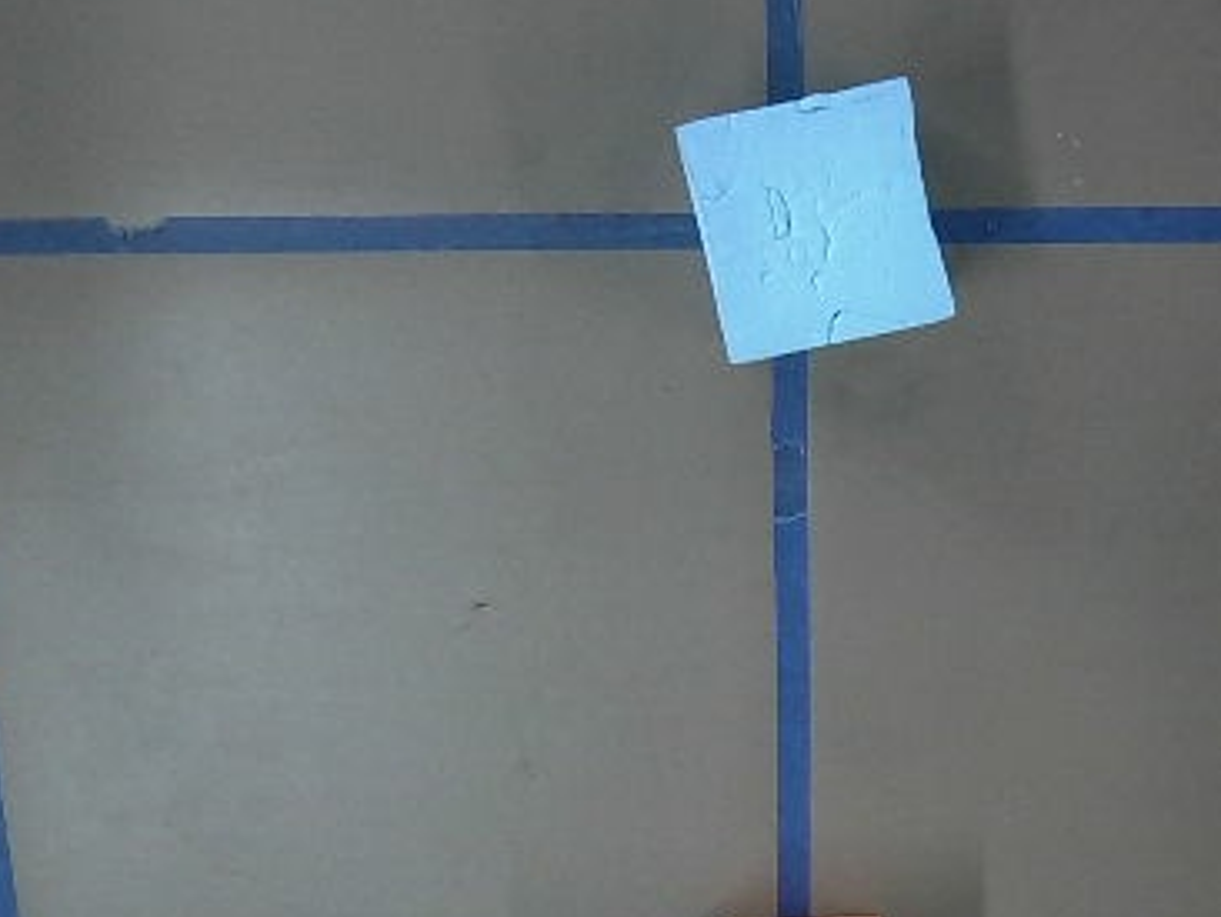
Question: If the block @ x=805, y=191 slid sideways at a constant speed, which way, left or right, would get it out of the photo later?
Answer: left

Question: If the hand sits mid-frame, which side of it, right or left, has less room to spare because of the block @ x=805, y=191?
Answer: right

